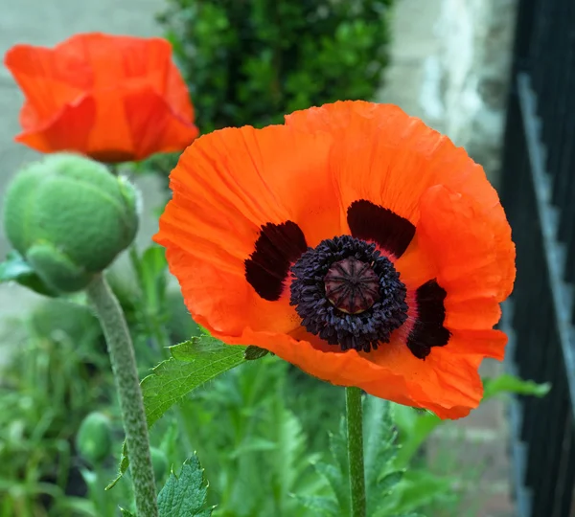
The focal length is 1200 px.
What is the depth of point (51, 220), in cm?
33.5
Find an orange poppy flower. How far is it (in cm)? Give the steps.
Position in the image: (347, 251)
Edges: (172, 173), (505, 337)
Size in pixels = √((505 - 172)² + (337 - 173)²) = 371 px
True size ≈ 12.4 cm
Distance = focal length × true size / size in pixels = 1200 × 12.4 / 371 = 40.1 cm
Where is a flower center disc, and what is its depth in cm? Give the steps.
Position in the image: (348, 294)
Edges: (302, 255), (393, 330)
Size in pixels = √((393 - 302)² + (330 - 255)²) = 118 px
True size ≈ 4.1 cm
Distance = focal length × true size / size in pixels = 1200 × 4.1 / 118 = 41.7 cm
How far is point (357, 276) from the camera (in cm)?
41.5
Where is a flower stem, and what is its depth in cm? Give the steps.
Position in the image: (126, 393)
Edges: (102, 275), (151, 516)
Size in pixels = √((151 - 102)² + (516 - 275)²) = 246 px
True size ≈ 7.3 cm
Distance = focal length × true size / size in pixels = 1200 × 7.3 / 246 = 35.6 cm
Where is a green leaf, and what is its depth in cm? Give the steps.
Position in the image: (183, 377)
Edges: (106, 488), (219, 341)
Size in pixels = √((219 - 106)² + (488 - 341)²) = 185 px
True size ≈ 5.8 cm
Distance = focal length × true size / size in pixels = 1200 × 5.8 / 185 = 37.6 cm
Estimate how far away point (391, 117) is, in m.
0.391
